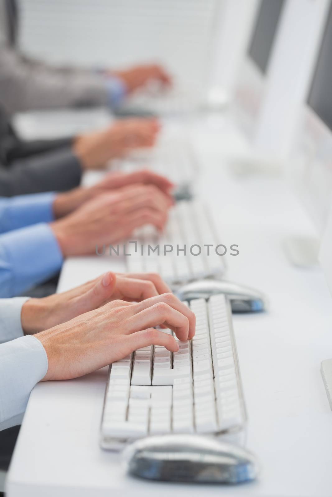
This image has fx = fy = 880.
the computer mouse at 189,460 distance from viewpoint	81.4 centimetres
estimated depth of the white keyboard at 178,384	90.6 centimetres
estimated 3D distance, the computer mouse at 189,460 to the white keyboard at 178,384	10.9 centimetres
range to the point at 285,399	93.2 centimetres
